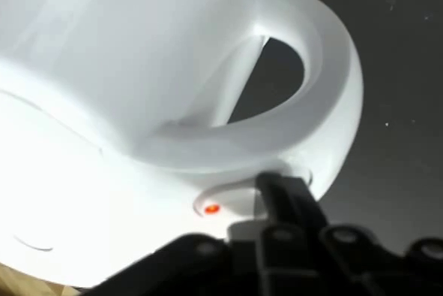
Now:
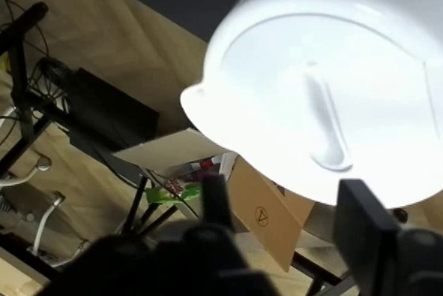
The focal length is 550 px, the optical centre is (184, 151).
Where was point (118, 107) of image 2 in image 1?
out of view
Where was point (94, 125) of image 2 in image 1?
out of view
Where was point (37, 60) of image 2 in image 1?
out of view
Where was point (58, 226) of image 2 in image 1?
out of view
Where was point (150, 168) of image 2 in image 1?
out of view
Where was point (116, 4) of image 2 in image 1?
out of view
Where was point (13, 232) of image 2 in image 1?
out of view
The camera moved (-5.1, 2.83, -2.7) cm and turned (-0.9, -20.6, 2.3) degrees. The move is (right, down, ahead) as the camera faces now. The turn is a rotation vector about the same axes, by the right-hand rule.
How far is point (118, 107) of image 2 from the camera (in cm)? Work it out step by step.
Same point in image 1: out of view, so can't triangulate
Estimated depth ≈ 202.7 cm
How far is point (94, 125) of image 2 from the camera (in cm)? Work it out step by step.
Same point in image 1: out of view, so can't triangulate
Estimated depth ≈ 210.3 cm
